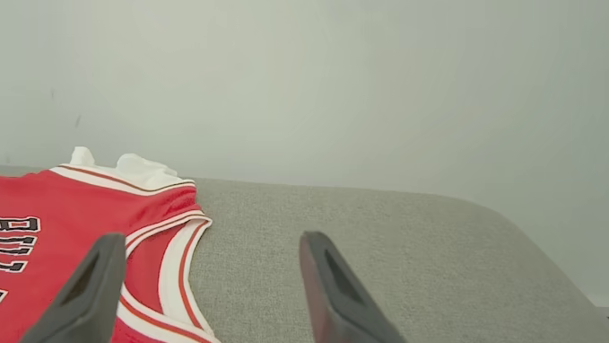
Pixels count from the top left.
[INFO] depth reading for the surface at (564, 141): 26.9 inches
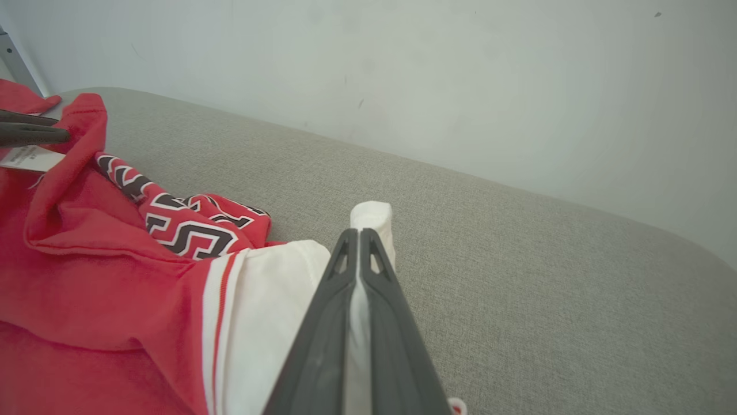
[INFO] depth reading for the surface at (531, 27): 14.5 inches
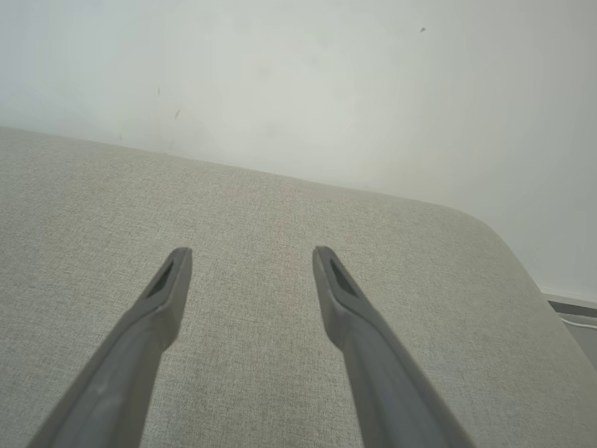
[INFO] depth reading for the surface at (23, 96): 19.6 inches
